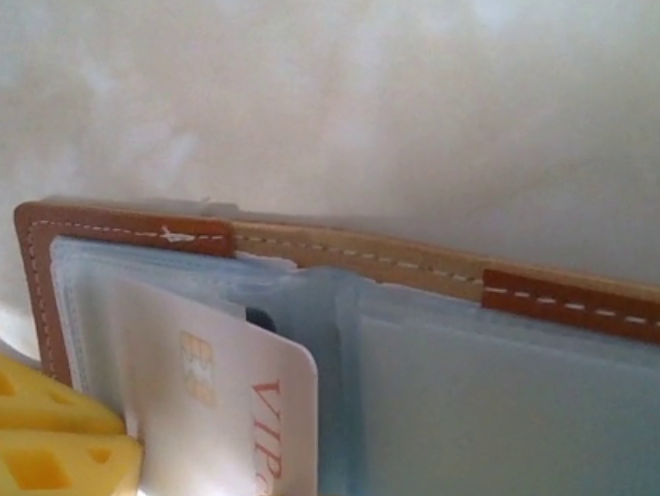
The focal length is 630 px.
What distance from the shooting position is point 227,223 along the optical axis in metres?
0.102

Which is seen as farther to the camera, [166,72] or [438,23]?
[166,72]

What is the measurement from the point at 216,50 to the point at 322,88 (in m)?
0.020

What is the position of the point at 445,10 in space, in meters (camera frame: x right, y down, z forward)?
(0.014, -0.029, 0.079)

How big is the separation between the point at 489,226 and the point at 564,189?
1.0 cm

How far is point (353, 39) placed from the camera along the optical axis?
0.086m

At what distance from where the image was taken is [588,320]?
0.072 meters

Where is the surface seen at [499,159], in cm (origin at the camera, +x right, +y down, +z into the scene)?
(2.1, -1.1, 8.1)

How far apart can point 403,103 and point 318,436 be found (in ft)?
0.157

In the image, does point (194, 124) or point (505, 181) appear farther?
point (194, 124)

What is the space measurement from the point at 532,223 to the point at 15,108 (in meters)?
0.103

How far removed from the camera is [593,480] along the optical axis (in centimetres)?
7.4

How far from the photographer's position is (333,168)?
0.093 m

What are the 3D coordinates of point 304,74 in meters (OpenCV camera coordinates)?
(-0.004, -0.025, 0.091)

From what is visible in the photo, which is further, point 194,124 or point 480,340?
point 194,124

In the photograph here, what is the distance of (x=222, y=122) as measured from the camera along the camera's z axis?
0.331 ft

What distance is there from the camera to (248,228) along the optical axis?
100 mm

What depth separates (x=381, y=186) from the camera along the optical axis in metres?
0.090

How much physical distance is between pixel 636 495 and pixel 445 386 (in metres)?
0.025

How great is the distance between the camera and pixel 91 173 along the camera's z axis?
0.119m
